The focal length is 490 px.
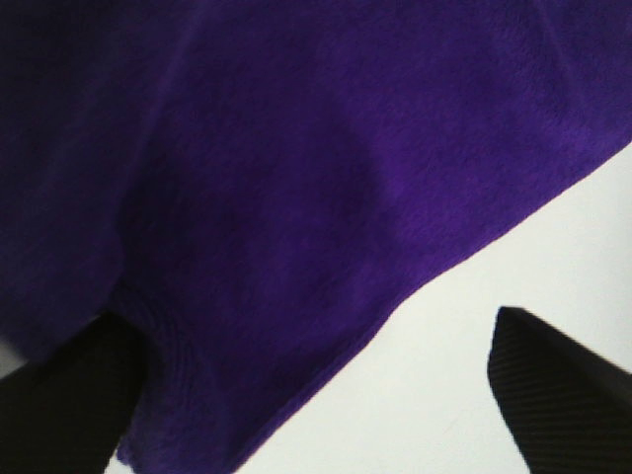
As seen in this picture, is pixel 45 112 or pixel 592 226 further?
pixel 592 226

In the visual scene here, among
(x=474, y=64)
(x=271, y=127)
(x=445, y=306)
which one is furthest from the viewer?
(x=445, y=306)

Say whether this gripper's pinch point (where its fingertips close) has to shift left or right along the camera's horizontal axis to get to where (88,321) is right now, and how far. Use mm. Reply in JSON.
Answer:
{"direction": "left", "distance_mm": 49}

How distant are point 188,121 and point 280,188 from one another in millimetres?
30

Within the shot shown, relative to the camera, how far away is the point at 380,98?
142mm

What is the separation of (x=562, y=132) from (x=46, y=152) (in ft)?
0.547

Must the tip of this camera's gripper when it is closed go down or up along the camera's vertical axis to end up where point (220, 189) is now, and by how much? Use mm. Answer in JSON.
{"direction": "up", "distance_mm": 38}

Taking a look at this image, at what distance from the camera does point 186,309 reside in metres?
0.120

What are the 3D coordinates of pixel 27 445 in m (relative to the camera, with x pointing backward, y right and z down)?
(-0.075, -0.044, 0.035)

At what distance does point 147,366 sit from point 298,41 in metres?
0.089

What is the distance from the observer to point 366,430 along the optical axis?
192 mm

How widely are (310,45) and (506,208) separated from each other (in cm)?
9.5

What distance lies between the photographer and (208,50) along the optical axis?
115 mm

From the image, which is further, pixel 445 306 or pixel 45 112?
pixel 445 306

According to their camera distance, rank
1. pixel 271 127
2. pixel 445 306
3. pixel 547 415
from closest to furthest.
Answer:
pixel 547 415, pixel 271 127, pixel 445 306

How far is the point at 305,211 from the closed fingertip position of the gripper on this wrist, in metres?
0.036

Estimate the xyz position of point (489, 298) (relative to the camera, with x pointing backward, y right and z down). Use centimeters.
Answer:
(-21.4, 7.6, 3.6)

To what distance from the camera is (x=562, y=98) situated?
175 mm

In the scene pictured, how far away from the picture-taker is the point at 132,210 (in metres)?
0.113

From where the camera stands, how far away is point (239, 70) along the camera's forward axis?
0.120 metres

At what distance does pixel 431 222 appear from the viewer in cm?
15.9

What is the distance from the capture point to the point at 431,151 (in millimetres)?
155

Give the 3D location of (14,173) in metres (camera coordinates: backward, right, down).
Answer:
(-0.100, -0.061, -0.009)

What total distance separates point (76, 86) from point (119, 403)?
2.71 inches

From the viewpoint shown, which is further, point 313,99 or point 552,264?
point 552,264

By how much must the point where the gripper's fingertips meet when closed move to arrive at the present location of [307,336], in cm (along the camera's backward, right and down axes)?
(-1.7, -0.2, 0.2)

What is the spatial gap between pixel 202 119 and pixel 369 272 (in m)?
0.067
